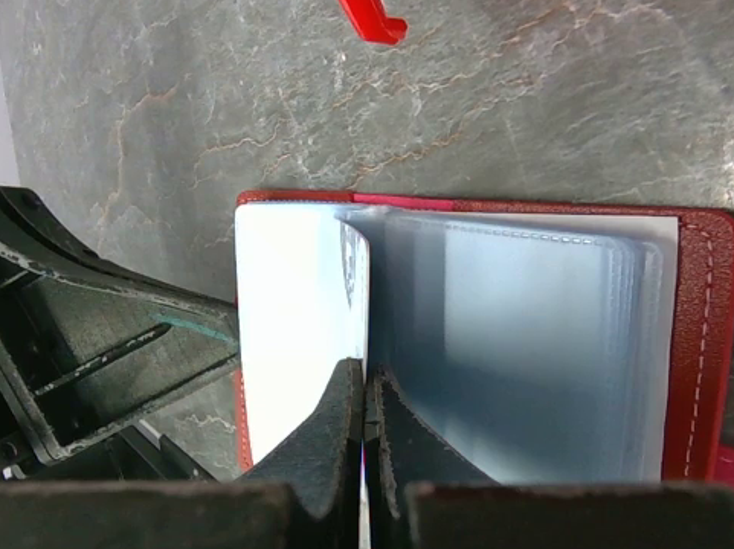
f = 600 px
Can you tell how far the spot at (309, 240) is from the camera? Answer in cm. Estimated at 17.5 centimeters.
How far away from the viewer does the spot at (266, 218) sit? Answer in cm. Depth: 18.8 centimeters.
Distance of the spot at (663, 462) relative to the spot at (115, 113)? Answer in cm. About 30.2 centimeters.
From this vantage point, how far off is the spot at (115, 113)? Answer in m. Maybe 0.315 meters.
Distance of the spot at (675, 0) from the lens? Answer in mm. Roughly 101 millimeters.
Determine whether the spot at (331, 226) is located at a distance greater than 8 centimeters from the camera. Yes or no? Yes
